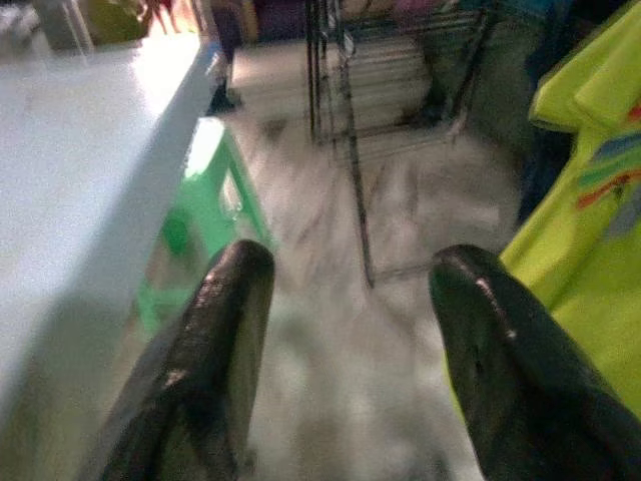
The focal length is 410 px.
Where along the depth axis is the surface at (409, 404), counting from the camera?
About 33 in
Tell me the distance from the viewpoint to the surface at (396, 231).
About 48 in
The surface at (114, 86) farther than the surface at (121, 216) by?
About 4 in
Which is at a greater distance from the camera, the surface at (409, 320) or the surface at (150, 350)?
The surface at (409, 320)
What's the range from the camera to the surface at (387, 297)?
About 41 in
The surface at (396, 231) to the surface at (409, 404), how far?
About 20 in
